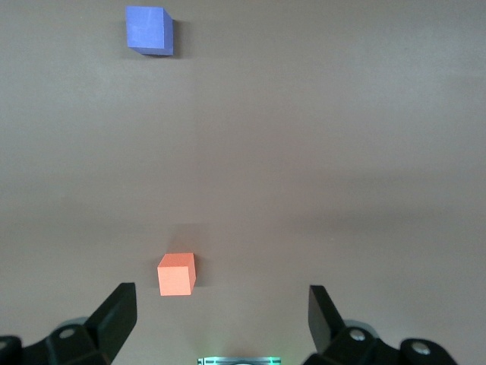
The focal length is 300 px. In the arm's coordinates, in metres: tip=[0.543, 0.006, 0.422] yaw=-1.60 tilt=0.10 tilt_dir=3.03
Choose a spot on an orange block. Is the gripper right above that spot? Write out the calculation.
Orange block: pixel (176, 269)
Spot straight below the gripper: (238, 167)
Error right in the image ≈ -0.122 m
Error up in the image ≈ -0.189 m
Image right, in the arm's axes = (cos(yaw), sin(yaw)) = (cos(-1.60), sin(-1.60)) = (-0.029, -1.000)
Image up, in the arm's axes = (-sin(yaw), cos(yaw)) = (1.000, -0.029)
Move = error right × image right + error up × image up = -0.122 × (-0.029, -1.000) + (-0.189) × (1.000, -0.029) = (-0.185, 0.127) m
New position = tip + move = (0.543, 0.006) + (-0.185, 0.127) = (0.358, 0.133) m
Length of the move = √((-0.185)² + 0.127²) = 0.224 m
Lined up (within 0.02 m)? 0.224 ≥ 0.02, so no
